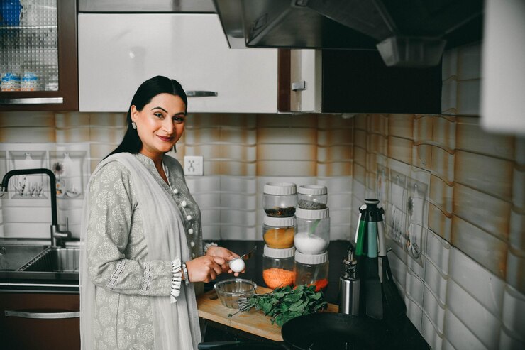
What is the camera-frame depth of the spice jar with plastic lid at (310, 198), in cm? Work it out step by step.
Edges: (297, 197), (327, 197)
Actual size across the line of sight ≈ 11.0 cm
Size in pixels = 327 − 297 = 30 px
Focal length ≈ 500 px
Depth = focal length × actual size ÷ size in pixels = 500 × 11.0 ÷ 30 = 183.3 cm
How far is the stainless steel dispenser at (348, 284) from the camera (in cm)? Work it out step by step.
Edges: (351, 245), (349, 314)
Actual size across the line of sight ≈ 19.7 cm
Size in pixels = √((351 − 349)² + (314 − 245)²) = 69 px
Depth = focal length × actual size ÷ size in pixels = 500 × 19.7 ÷ 69 = 142.8 cm
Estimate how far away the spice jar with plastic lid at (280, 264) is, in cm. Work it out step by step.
Edges: (274, 248), (274, 289)
Actual size across the line of sight ≈ 15.2 cm
Size in pixels = 289 − 248 = 41 px
Depth = focal length × actual size ÷ size in pixels = 500 × 15.2 ÷ 41 = 185.4 cm
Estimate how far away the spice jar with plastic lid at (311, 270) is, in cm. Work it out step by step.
Edges: (317, 253), (316, 290)
Actual size across the line of sight ≈ 13.0 cm
Size in pixels = √((317 − 316)² + (290 − 253)²) = 37 px
Depth = focal length × actual size ÷ size in pixels = 500 × 13.0 ÷ 37 = 175.7 cm
